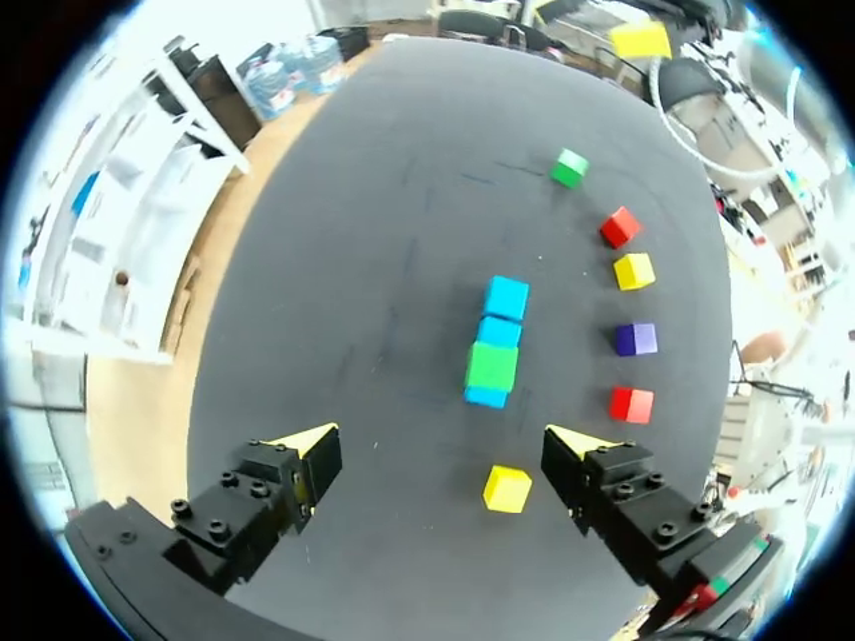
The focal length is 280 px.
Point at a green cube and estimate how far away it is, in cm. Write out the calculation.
Position in the image: (490, 370)
Opposite edges: (469, 364), (514, 370)
Size in pixels = √((514 - 469)² + (370 - 364)²) = 45 px
Physical size ≈ 3.1 cm
Distance from the camera = focal length × physical size / size in pixels = 280 × 3.1 / 45 = 19.3 cm
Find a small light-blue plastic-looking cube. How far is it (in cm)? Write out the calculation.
Position in the image: (505, 293)
Opposite edges: (486, 293), (525, 302)
Size in pixels = √((525 - 486)² + (302 - 293)²) = 40 px
Physical size ≈ 3.3 cm
Distance from the camera = focal length × physical size / size in pixels = 280 × 3.3 / 40 = 23.1 cm
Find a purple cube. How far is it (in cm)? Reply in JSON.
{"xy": [633, 339], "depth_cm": 21.6}
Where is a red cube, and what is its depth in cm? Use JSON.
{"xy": [619, 230], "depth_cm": 23.8}
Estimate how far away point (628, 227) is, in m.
0.232
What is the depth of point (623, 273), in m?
0.243
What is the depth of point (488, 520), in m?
0.217
